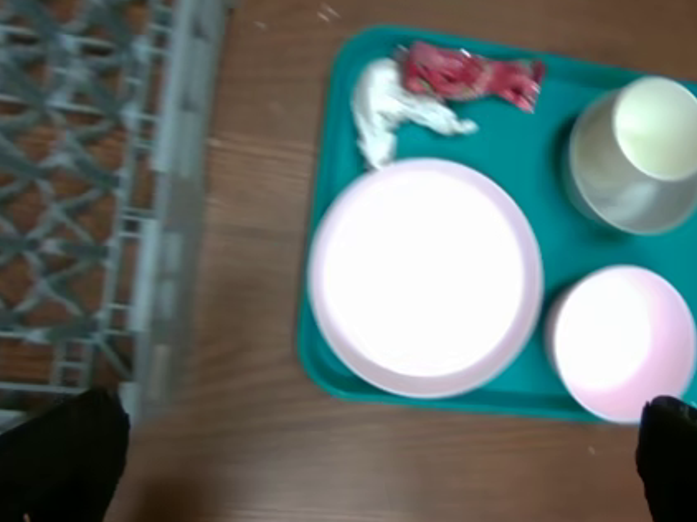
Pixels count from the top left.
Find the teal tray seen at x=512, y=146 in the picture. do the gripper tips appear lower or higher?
lower

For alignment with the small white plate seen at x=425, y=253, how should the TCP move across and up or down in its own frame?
right: 33 millimeters, down: 140 millimeters

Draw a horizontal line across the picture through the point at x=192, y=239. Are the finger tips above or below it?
below

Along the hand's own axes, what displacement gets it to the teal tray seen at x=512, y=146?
right: 111 millimeters, down: 69 millimeters, forward: 379 millimeters

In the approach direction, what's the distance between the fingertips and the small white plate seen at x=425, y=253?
315 millimeters

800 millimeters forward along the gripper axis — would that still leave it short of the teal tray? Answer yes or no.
no

